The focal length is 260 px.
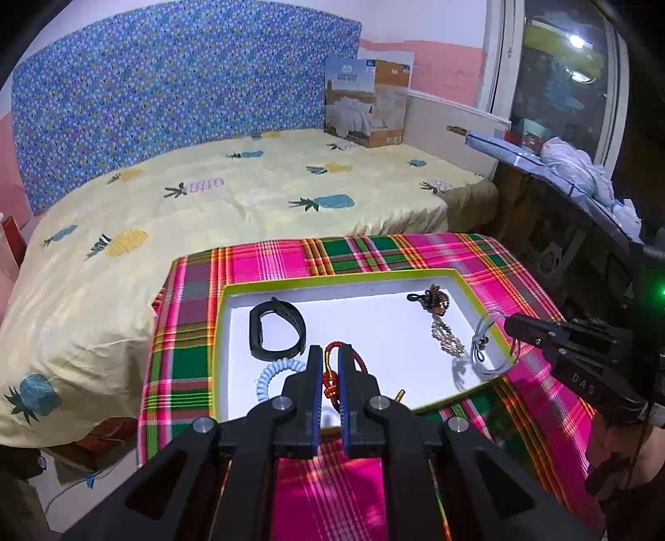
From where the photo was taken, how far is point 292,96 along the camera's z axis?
3.732 ft

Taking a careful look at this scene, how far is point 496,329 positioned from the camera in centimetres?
23.5

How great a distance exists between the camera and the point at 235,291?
253 mm

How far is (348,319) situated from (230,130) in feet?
4.146

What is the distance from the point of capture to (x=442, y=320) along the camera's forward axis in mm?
281

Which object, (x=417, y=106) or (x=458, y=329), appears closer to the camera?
(x=458, y=329)

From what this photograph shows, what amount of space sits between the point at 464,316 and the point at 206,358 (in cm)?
29.6

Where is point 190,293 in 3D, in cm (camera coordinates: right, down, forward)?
(-16.4, 0.9, 27.2)

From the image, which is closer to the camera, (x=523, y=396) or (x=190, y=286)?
(x=523, y=396)

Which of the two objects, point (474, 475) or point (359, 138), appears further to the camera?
point (359, 138)

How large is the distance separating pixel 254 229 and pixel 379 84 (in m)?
1.086

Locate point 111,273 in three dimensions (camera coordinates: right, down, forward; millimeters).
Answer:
(-430, -25, 370)

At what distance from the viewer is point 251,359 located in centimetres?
22.4

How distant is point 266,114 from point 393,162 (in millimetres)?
734

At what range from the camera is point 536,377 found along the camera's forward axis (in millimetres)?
222

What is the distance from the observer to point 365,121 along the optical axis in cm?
114.5

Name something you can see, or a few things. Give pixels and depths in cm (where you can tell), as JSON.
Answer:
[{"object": "white tray", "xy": [366, 291], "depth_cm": 29.3}, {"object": "grey cord bracelet", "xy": [484, 346]}, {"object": "black band", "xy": [277, 329]}]

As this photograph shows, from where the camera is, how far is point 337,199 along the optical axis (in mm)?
664
